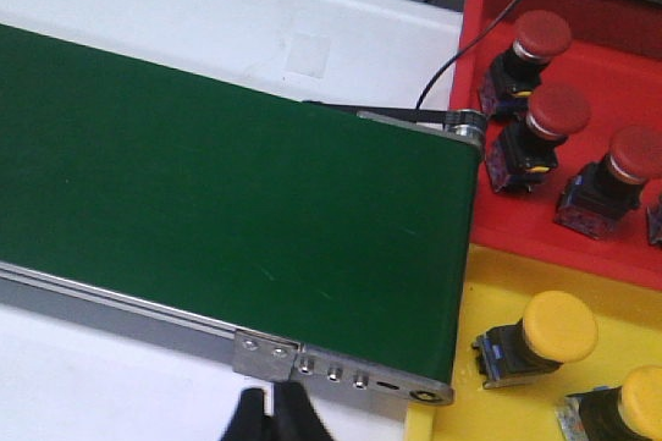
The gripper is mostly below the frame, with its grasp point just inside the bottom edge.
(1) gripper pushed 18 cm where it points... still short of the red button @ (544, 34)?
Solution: Yes
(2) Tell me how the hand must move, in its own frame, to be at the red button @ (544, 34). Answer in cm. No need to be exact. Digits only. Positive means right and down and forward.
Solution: [+17, -7, +33]
